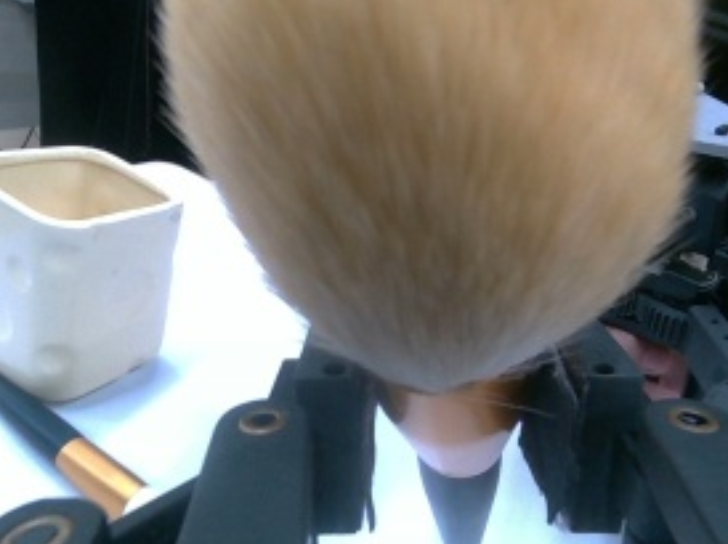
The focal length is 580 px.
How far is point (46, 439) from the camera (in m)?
0.268
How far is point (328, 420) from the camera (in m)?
0.077
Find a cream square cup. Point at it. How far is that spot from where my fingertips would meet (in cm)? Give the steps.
Where the fingertips would meet: pixel (440, 330), depth: about 11.4 cm
Cream square cup: pixel (43, 269), depth: about 25.7 cm
Ahead = object depth - fingertip depth = 25.7 - 11.4 = 14.3 cm
Right of the fingertips: about -16.5 cm
Down from the fingertips: about -1.8 cm
Distance = sqrt(ahead^2 + right^2 + down^2) = sqrt(14.3^2 + (-16.5)^2 + (-1.8)^2) = 21.9 cm
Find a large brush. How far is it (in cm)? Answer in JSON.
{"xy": [434, 118], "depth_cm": 4.8}
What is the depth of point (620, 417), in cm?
7.7
